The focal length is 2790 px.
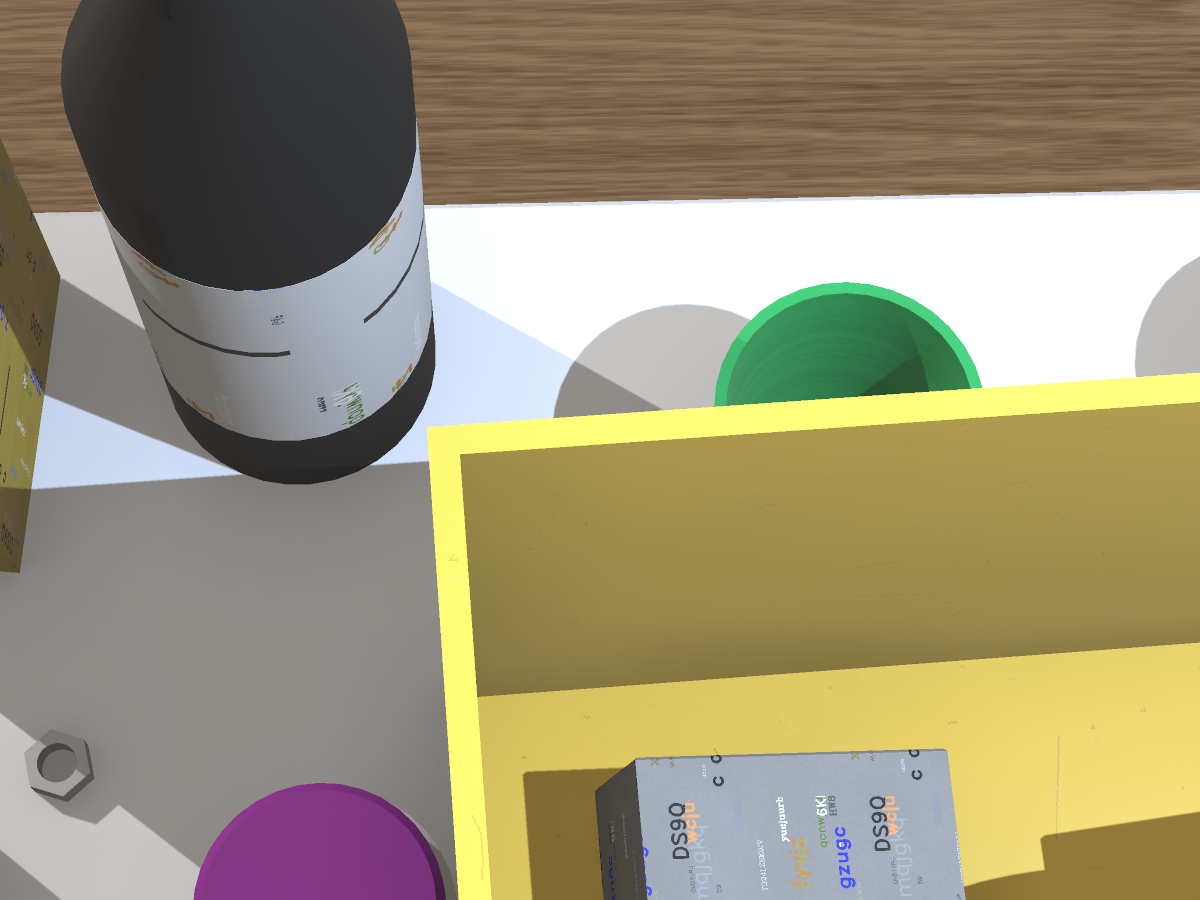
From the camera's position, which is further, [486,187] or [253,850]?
[486,187]

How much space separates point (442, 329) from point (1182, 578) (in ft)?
0.728

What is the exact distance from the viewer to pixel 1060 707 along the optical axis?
29.76 inches

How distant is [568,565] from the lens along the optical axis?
0.632m

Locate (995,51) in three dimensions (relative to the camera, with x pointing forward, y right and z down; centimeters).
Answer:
(181.6, 25.8, -26.0)

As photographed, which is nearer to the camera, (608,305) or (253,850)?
(253,850)

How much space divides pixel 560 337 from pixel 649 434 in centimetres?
24.2

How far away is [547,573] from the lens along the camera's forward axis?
0.637 m

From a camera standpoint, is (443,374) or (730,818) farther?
(443,374)

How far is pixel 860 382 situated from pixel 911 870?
13.3 centimetres

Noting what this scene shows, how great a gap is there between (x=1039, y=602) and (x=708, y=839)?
0.338ft

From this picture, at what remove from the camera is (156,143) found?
0.580 m

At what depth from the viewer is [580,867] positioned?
73.9cm

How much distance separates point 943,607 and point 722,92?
1.136 metres

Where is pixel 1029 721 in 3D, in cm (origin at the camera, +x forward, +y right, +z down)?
(75.5, 11.6, 7.3)

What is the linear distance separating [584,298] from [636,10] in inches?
41.57

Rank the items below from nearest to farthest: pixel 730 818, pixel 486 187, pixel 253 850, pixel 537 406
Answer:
1. pixel 253 850
2. pixel 730 818
3. pixel 537 406
4. pixel 486 187

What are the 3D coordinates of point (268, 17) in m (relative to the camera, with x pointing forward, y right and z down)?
(0.557, -0.066, -0.086)

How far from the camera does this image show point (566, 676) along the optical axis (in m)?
0.738

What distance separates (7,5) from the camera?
71.16 inches

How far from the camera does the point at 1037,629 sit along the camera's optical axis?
731 millimetres

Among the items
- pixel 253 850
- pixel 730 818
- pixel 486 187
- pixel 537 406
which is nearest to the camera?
pixel 253 850

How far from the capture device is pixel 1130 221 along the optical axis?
803mm
